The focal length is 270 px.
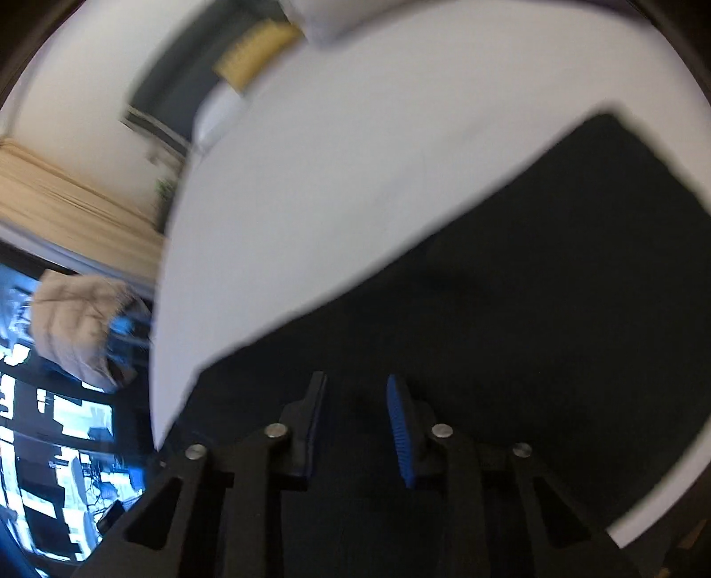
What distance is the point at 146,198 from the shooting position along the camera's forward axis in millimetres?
1705

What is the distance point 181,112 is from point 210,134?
600 millimetres

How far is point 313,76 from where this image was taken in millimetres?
556

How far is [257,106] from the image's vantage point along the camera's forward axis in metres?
0.767

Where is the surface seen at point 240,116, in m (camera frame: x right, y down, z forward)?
(-0.503, -0.833, 0.896)

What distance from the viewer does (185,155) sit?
1501mm

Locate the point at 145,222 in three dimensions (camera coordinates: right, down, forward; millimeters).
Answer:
(-1749, -707, 1679)

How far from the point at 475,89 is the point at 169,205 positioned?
2081 mm

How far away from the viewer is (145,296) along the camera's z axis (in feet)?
4.914

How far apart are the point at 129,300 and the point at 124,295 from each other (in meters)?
0.042

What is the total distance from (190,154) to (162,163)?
0.331 metres

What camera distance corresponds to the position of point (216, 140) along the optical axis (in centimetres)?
103.5

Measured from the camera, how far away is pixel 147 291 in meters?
1.520

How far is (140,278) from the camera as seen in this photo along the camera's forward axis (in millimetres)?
1489

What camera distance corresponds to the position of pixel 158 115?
1.182 metres

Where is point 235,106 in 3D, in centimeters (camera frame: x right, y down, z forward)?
(-61.4, -102.6, 101.1)
